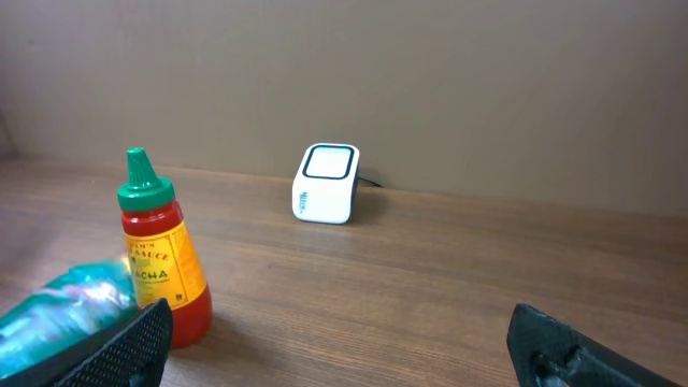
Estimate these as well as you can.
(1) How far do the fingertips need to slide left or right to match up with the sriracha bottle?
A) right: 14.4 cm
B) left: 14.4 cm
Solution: B)
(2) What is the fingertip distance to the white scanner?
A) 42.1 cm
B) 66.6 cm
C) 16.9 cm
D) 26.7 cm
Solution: A)
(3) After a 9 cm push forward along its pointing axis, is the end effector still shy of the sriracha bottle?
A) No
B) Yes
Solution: B)
